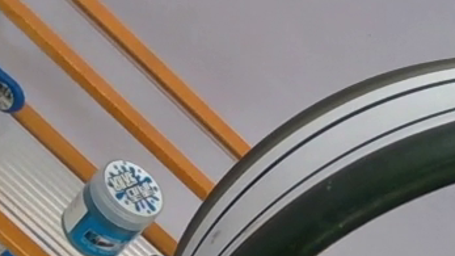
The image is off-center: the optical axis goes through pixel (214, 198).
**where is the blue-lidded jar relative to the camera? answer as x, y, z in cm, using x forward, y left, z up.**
46.6, 8.3, -1.1

